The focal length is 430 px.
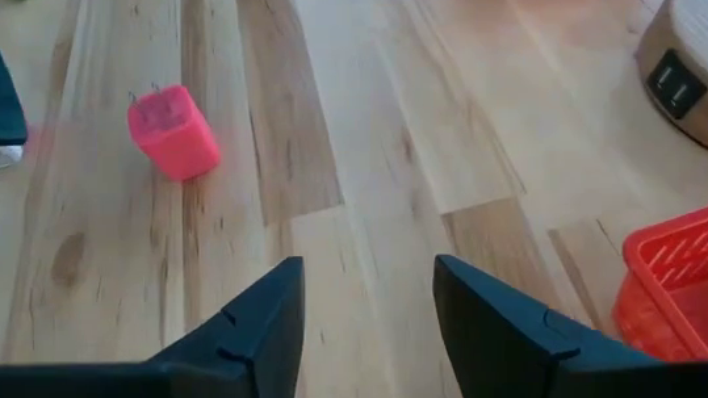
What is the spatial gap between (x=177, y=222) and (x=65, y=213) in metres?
0.074

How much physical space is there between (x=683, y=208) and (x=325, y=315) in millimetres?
171

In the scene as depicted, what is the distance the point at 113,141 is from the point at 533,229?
0.249 metres

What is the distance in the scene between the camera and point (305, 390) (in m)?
0.178

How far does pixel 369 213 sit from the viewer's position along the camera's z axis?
0.216 m

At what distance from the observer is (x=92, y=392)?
0.035 meters

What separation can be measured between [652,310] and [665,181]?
96 millimetres

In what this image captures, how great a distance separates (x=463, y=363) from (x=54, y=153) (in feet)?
0.932

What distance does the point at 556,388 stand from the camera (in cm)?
5.9

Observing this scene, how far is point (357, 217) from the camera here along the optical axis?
0.216 meters

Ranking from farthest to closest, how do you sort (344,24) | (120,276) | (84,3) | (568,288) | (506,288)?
(84,3), (344,24), (120,276), (568,288), (506,288)

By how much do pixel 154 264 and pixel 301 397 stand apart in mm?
103

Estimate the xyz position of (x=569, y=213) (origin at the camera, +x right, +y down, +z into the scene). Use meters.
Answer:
(0.102, 0.007, 0.204)

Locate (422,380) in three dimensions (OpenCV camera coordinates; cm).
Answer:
(2.8, 7.5, 17.5)

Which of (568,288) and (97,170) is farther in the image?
(97,170)

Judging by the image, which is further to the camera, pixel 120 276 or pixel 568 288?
pixel 120 276

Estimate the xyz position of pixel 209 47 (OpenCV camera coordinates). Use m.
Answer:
(-0.102, -0.107, 0.296)

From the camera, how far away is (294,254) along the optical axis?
21.0 cm

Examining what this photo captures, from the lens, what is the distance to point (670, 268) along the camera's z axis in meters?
0.158

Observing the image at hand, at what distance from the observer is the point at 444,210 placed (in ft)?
0.697

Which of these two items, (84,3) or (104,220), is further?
(84,3)

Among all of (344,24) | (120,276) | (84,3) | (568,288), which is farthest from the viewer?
(84,3)

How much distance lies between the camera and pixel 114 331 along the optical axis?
0.200m
